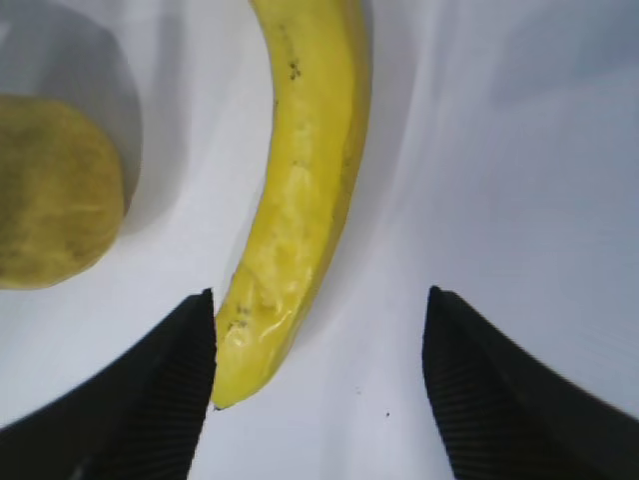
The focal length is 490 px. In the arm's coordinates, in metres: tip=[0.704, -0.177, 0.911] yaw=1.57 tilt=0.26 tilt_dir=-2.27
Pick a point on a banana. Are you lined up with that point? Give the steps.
Banana: at (301, 180)
Where the gripper would land: (356, 228)
Error right in the image ≈ -0.016 m
Error up in the image ≈ 0.026 m
Image right, in the arm's axes = (cos(yaw), sin(yaw)) = (cos(1.57), sin(1.57)) = (0.001, 1.000)
Image up, in the arm's axes = (-sin(yaw), cos(yaw)) = (-1.000, 0.001)
Move = error right * image right + error up * image up = -0.016 * (0.001, 1.000) + 0.026 * (-1.000, 0.001) = (-0.026, -0.016) m
Goal = tip + move = (0.704, -0.177) + (-0.026, -0.016) = (0.678, -0.193) m
Length of the move = sqrt((-0.026)^2 + (-0.016)^2) = 0.031 m
Lined up (within 0.02 m)? 0.031 >= 0.02, so no
